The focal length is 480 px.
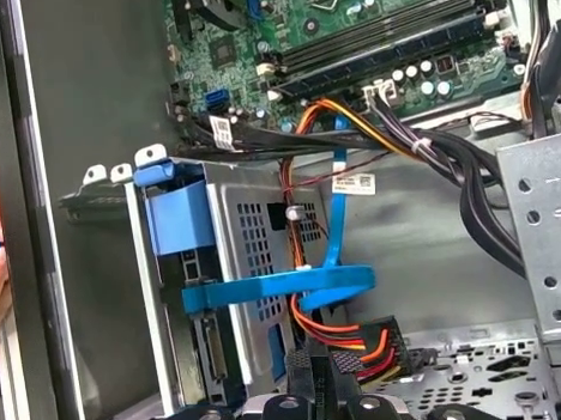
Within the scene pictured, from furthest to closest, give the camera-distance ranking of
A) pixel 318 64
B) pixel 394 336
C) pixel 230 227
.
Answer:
pixel 318 64
pixel 230 227
pixel 394 336

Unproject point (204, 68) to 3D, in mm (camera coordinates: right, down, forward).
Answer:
(-59, -110, 366)

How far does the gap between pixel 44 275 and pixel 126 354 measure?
0.073 metres

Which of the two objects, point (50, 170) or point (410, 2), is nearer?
point (50, 170)

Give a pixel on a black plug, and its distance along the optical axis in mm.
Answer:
[380, 350], 179 mm

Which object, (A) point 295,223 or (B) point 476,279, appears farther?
(B) point 476,279

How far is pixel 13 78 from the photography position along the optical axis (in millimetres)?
230

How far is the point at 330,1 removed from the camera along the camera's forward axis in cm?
32.1

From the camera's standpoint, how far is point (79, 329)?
24.9 cm

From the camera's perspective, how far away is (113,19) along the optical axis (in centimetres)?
32.3

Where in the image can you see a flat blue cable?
(271,287)

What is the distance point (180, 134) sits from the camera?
367 millimetres

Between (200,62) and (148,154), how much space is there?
180 mm

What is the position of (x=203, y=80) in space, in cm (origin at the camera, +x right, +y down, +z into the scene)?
(-6.0, -10.1, 36.7)

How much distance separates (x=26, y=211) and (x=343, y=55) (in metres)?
0.213

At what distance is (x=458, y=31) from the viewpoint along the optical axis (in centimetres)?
26.8

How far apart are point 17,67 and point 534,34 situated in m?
0.280

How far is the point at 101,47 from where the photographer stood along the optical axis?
308mm

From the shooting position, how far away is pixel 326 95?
31.9cm
